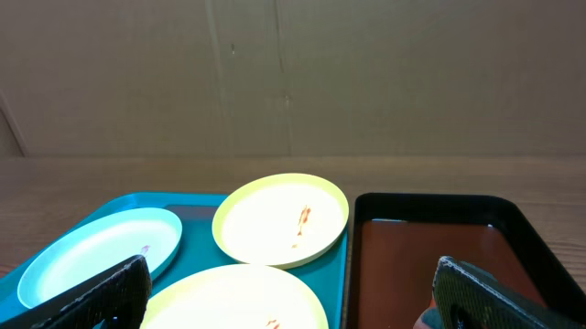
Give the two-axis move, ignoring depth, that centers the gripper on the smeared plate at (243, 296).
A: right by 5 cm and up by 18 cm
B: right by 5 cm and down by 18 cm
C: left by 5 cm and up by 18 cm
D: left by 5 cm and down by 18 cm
D
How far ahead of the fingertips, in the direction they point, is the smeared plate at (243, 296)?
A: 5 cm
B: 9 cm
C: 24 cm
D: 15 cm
D
